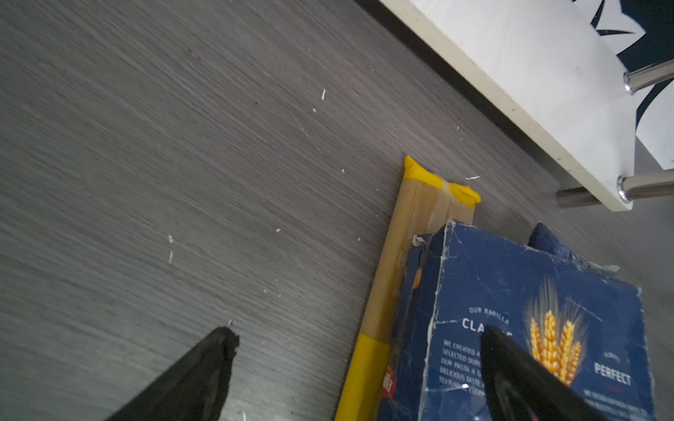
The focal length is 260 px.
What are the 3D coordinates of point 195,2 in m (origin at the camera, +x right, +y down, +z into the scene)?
(-0.107, -0.148, 0.193)

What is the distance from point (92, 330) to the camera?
15.2 cm

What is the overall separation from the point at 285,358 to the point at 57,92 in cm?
21.1

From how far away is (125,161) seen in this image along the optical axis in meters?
0.166

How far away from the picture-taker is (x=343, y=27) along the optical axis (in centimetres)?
23.9

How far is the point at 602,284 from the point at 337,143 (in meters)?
0.215

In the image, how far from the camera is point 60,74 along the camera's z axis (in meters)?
0.160

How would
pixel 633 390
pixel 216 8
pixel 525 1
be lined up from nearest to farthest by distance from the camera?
1. pixel 633 390
2. pixel 216 8
3. pixel 525 1

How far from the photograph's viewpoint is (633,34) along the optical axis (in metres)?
0.379

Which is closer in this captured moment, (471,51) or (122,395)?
(122,395)

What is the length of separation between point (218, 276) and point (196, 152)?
0.081 m

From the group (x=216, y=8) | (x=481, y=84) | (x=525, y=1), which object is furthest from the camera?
(x=525, y=1)

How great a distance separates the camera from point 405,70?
0.854ft

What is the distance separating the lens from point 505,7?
0.234 m

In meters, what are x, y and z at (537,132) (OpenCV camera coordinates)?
(0.200, -0.073, 0.241)

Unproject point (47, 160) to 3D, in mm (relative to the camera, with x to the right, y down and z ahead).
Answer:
(-164, -27, 154)

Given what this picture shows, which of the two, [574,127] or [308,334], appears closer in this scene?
[308,334]

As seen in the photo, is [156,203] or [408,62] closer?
[156,203]

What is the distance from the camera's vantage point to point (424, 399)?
137mm

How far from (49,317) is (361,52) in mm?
282

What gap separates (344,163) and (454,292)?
0.417 ft

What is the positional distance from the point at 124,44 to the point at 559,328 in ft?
1.088

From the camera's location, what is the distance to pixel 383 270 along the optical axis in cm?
21.2
